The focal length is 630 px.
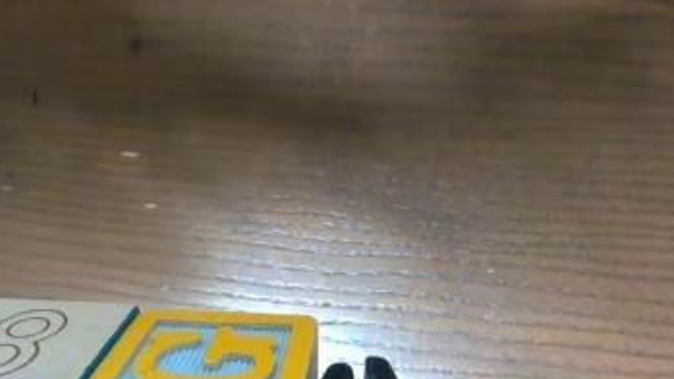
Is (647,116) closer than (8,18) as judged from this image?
Yes

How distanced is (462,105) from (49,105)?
0.132 meters

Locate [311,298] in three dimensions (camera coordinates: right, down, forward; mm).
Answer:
(-8, 33, 192)

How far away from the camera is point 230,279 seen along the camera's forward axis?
19.5cm

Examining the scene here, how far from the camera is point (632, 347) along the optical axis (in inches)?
7.04

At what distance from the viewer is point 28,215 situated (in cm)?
20.5

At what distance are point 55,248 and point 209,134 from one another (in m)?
0.063

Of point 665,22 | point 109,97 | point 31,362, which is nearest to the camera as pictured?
point 31,362

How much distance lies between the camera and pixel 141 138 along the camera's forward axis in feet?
0.654

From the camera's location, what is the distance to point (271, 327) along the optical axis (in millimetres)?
102

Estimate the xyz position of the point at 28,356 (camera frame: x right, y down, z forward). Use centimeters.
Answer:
(-4.5, 2.5, 9.2)

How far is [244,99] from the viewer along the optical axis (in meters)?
0.195

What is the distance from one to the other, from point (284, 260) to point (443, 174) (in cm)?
5.4

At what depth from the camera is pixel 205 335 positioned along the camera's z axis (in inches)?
3.91

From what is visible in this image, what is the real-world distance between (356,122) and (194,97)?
52 millimetres

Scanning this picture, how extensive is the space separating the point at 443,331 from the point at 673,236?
0.071m

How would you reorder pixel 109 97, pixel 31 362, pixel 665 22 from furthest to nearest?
pixel 109 97 > pixel 665 22 > pixel 31 362

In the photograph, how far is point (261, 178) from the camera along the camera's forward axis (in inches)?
7.63

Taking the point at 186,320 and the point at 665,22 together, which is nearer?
the point at 186,320

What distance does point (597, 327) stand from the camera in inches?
7.10

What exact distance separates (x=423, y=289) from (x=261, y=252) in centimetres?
5.1

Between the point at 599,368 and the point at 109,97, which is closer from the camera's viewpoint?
the point at 599,368

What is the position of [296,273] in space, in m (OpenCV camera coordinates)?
(-0.012, 0.026, 0.192)
